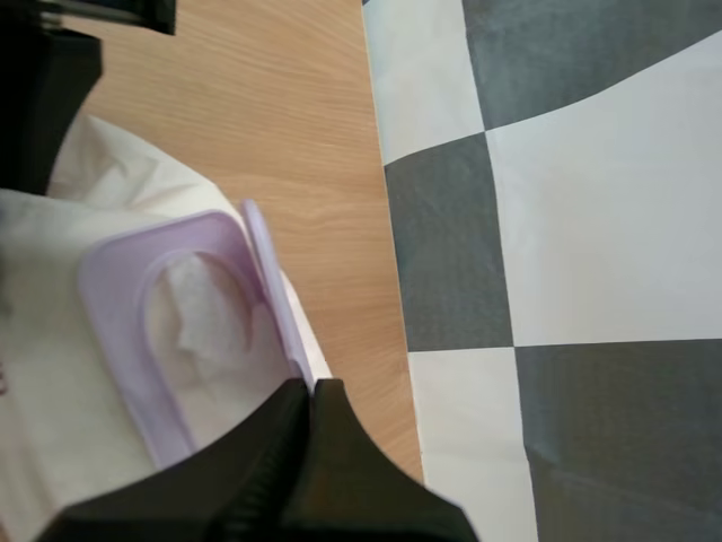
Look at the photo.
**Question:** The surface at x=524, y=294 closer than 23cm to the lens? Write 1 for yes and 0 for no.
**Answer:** 0

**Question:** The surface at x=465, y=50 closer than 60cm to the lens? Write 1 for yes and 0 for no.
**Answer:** 1

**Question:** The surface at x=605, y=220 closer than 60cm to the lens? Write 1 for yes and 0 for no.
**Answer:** 1

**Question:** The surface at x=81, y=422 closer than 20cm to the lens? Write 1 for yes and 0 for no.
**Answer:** 1

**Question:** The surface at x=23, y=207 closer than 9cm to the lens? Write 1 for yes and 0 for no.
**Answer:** 0

